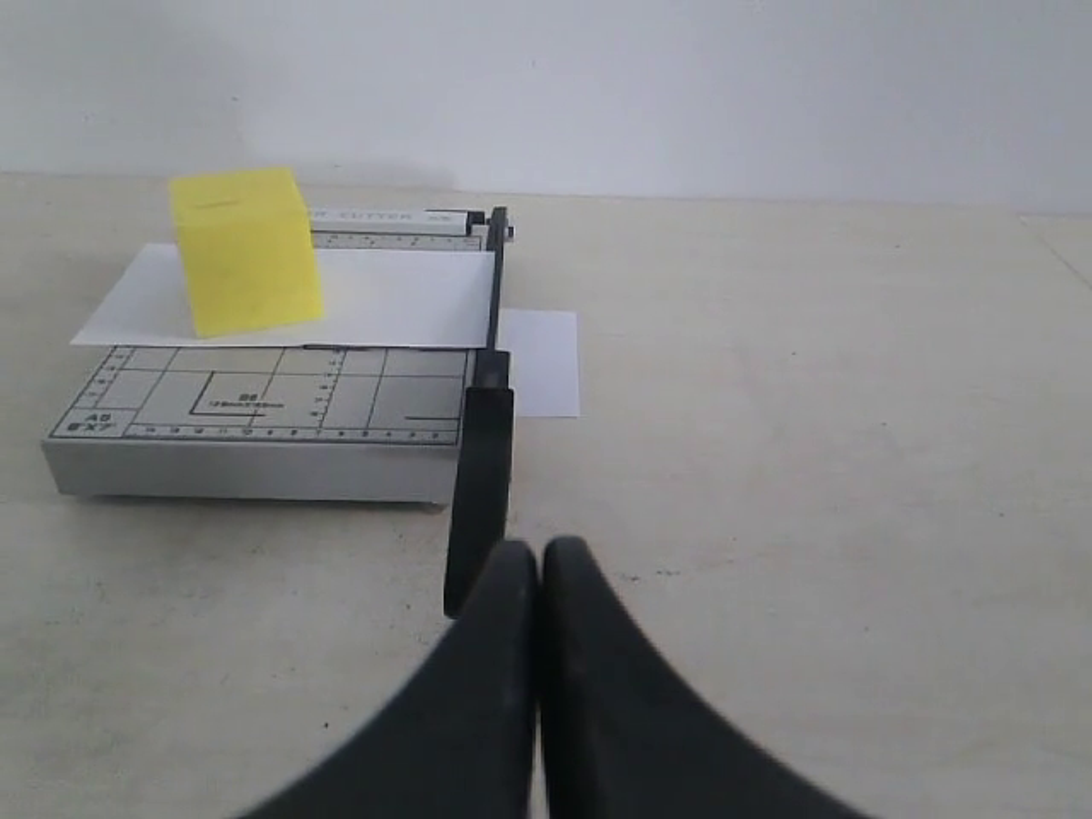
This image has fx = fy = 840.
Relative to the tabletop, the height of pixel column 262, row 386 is 3.8 centimetres.
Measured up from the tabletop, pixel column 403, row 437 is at 3.8 centimetres.
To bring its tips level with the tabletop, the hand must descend 17.7 centimetres.
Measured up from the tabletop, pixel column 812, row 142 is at 4.9 centimetres.
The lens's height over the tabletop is 27.2 centimetres.
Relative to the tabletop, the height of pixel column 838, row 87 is 9.2 centimetres.
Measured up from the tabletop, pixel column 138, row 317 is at 4.0 centimetres.
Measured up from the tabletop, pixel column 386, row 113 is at 6.1 centimetres.
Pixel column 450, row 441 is 3.9 centimetres above the tabletop.
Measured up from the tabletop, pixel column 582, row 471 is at 0.0 centimetres.
